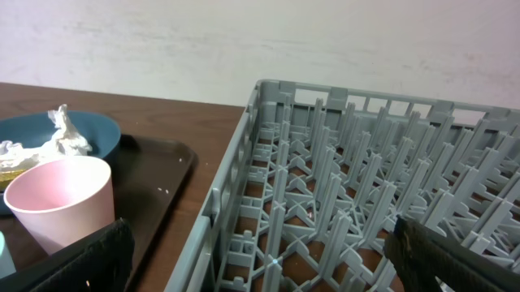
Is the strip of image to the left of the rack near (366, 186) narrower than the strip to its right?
no
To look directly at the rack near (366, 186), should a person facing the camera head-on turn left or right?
left
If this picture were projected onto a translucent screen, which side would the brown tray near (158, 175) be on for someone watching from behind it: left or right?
right
